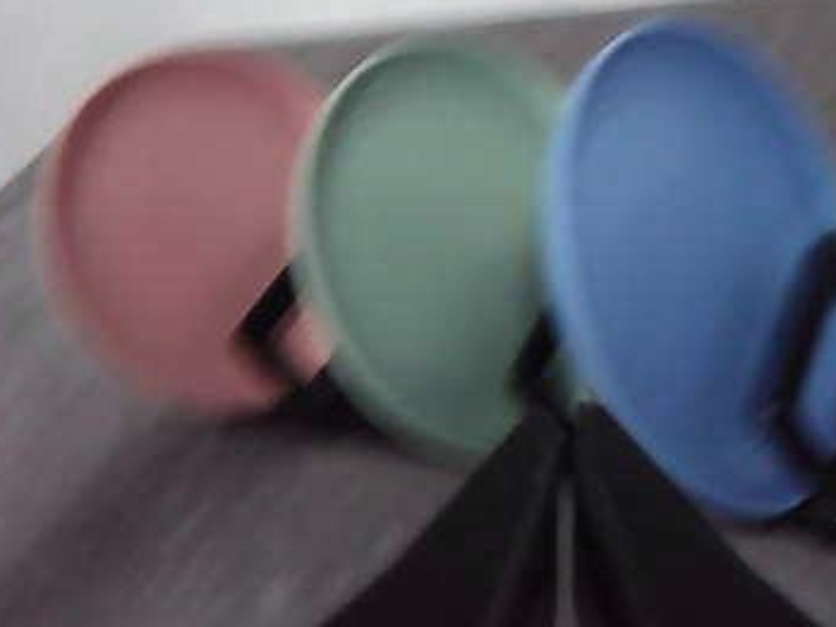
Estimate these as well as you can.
### Relative to the gripper, how far over to the left or right is the green plate at pixel <422, 163> (centimetres)?
left: 6.4

### How far do I shift left or right to line up with the blue plate at pixel <693, 197> (centimetres)?
right: 5.6

### How far is the green plate at pixel <422, 163> beyond where the jaws currently end, along the gripper axis (centimetres)? Just the number.
36.3

